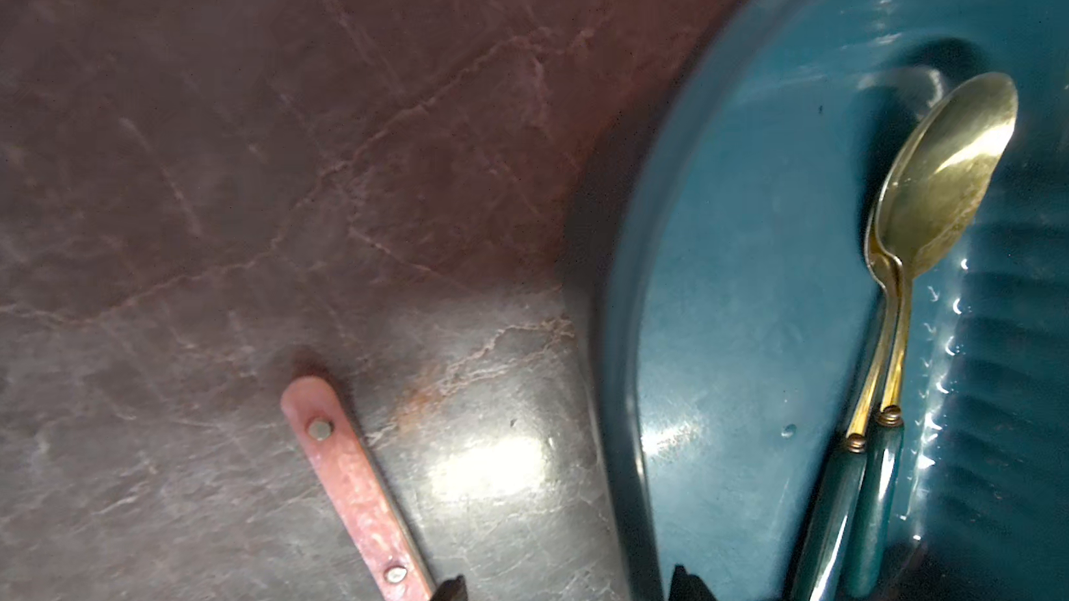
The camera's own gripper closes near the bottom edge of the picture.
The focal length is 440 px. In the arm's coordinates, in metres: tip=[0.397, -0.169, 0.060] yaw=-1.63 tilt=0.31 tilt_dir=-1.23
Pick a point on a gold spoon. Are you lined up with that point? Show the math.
Gold spoon: pixel (937, 182)
Spot straight below the gripper: (529, 473)
Error right in the image ≈ 0.121 m
Error up in the image ≈ 0.079 m
Image right, in the arm's axes = (cos(yaw), sin(yaw)) = (cos(-1.63), sin(-1.63)) = (-0.059, -0.998)
Image up, in the arm's axes = (-sin(yaw), cos(yaw)) = (0.998, -0.059)
Move = error right × image right + error up × image up = 0.121 × (-0.059, -0.998) + 0.079 × (0.998, -0.059) = (0.072, -0.125) m
New position = tip + move = (0.397, -0.169) + (0.072, -0.125) = (0.469, -0.294) m
Length of the move = √(0.072² + (-0.125)²) = 0.144 m
Lined up (within 0.02 m)? 0.144 ≥ 0.02, so no
